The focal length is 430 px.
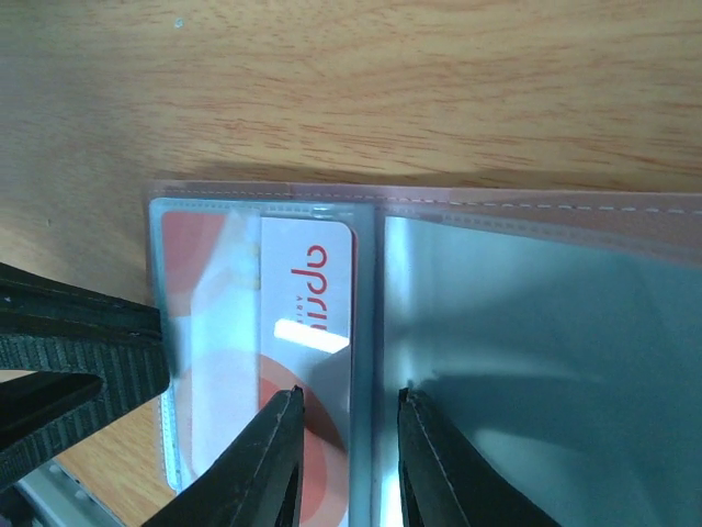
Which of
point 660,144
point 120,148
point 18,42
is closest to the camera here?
point 660,144

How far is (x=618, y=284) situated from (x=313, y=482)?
0.253 feet

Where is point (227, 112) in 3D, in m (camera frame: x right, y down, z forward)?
(-0.033, -0.040, 0.117)

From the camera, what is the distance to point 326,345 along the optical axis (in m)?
0.091

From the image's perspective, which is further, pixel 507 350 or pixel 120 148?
pixel 120 148

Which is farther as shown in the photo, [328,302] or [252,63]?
[252,63]

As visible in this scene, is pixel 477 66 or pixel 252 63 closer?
pixel 477 66

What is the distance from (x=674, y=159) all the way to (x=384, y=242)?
50 mm

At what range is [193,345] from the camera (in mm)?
111

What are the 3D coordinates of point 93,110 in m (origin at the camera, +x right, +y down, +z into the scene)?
(-0.090, -0.053, 0.152)

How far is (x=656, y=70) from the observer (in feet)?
0.217

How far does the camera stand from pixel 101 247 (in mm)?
164

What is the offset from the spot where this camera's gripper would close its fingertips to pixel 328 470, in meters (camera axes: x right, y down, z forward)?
(-0.005, 0.014, 0.003)

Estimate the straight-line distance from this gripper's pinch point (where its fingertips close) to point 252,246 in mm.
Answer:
43

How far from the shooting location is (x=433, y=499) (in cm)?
6.3

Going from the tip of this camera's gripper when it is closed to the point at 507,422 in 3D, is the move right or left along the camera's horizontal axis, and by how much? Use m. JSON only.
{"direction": "right", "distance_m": 0.030}

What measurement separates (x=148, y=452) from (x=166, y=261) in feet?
0.330

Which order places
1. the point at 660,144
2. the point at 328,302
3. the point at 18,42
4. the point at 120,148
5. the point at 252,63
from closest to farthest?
the point at 660,144
the point at 328,302
the point at 252,63
the point at 120,148
the point at 18,42

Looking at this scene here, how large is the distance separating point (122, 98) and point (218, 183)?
5.3 cm

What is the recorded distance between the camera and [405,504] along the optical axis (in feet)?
0.284

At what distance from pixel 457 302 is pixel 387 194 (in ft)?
0.092

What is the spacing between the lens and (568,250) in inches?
2.86

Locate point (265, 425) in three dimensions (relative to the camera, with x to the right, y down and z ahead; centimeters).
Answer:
(-1.4, 2.8, 7.3)

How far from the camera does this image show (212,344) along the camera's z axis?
0.352ft

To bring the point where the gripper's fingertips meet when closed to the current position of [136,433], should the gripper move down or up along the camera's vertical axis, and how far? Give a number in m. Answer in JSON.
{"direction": "down", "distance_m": 0.035}

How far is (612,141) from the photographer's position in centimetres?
7.1

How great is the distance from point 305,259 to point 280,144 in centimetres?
3.5
